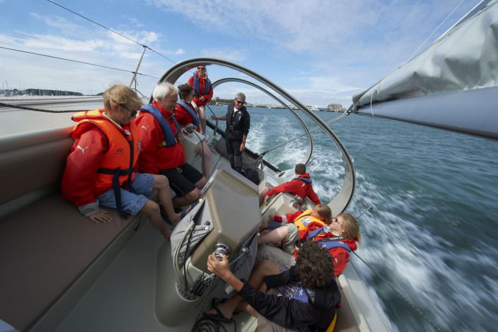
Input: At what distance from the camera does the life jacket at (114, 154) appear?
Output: About 1.59 metres.
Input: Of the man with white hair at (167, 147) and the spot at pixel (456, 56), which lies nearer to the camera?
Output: The spot at pixel (456, 56).
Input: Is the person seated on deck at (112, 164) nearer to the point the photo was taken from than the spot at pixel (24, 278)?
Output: Nope.
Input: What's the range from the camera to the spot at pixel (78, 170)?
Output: About 1.44 metres.
